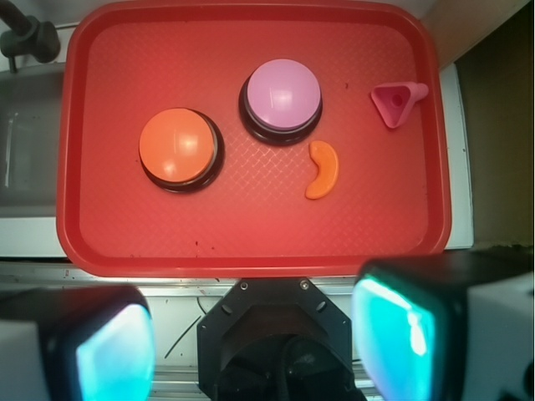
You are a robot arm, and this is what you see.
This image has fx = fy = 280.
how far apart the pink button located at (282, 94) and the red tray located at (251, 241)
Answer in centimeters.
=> Going straight from the pink button located at (282, 94) to the red tray located at (251, 241) covers 14.9cm.
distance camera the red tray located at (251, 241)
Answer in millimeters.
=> Along the camera's viewing axis, the red tray located at (251, 241) is 288mm out.
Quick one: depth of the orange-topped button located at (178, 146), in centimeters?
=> The orange-topped button located at (178, 146) appears at a camera distance of 25.5cm.
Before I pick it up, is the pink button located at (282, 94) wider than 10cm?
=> Nope.
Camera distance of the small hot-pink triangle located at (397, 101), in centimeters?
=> Relative to the camera, the small hot-pink triangle located at (397, 101) sits at a depth of 28.6cm.
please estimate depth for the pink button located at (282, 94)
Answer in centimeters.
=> From the viewpoint of this photo, the pink button located at (282, 94) is 26.1cm away.
